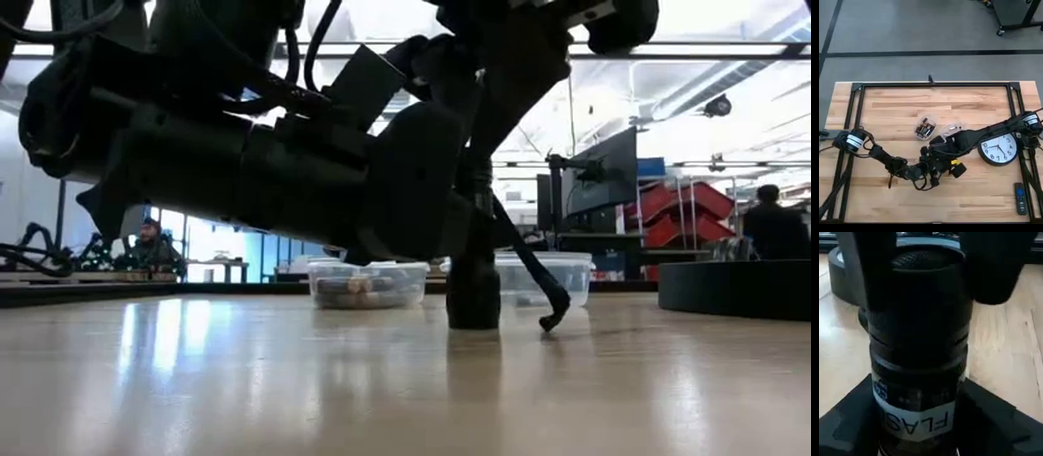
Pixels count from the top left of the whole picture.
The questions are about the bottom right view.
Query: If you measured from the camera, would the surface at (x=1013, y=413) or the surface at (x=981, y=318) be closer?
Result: the surface at (x=1013, y=413)
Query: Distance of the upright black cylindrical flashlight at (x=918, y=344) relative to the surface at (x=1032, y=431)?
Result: 33 mm
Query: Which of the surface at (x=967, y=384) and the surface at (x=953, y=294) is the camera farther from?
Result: the surface at (x=967, y=384)
